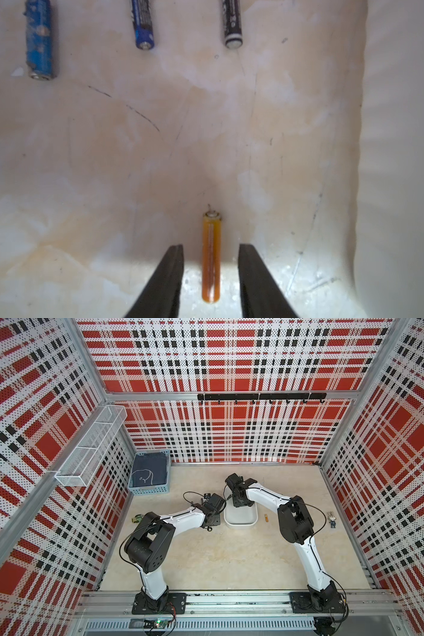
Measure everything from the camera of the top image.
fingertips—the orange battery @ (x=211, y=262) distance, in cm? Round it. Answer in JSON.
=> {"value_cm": 2}
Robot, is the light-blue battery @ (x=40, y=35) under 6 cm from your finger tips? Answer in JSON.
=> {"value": false}
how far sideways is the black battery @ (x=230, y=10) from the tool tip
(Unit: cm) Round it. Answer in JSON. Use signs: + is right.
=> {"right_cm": 1}
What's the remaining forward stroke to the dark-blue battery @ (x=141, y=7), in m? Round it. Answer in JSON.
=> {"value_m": 0.07}
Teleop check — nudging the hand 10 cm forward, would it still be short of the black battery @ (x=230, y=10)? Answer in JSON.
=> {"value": false}
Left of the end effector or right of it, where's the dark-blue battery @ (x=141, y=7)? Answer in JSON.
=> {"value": "left"}
